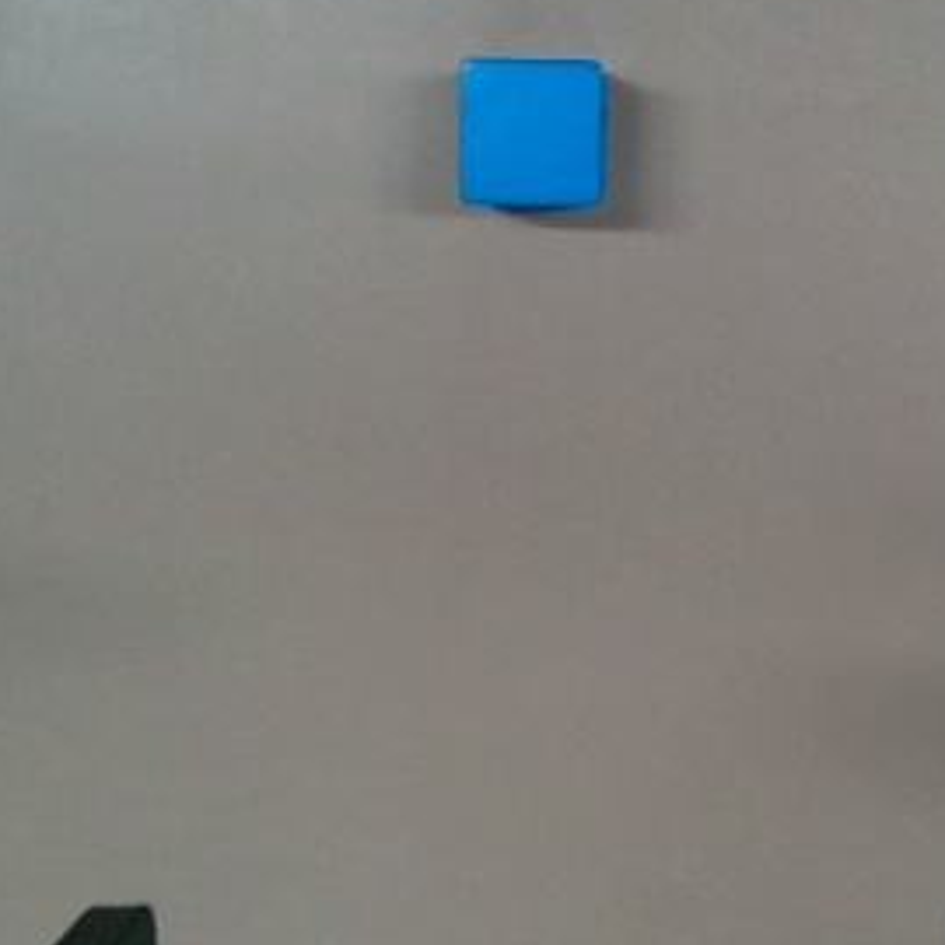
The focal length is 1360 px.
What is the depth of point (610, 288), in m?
0.527
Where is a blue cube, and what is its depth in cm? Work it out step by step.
Pixel: (533, 134)
Opposite edges: (532, 57), (532, 211)
Apparent span = 211 - 57 = 154 px
Actual span: about 5.2 cm
Depth = focal length * actual span / apparent span = 1360 * 5.2 / 154 = 45.9 cm
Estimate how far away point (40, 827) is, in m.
0.578
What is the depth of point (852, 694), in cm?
56.0
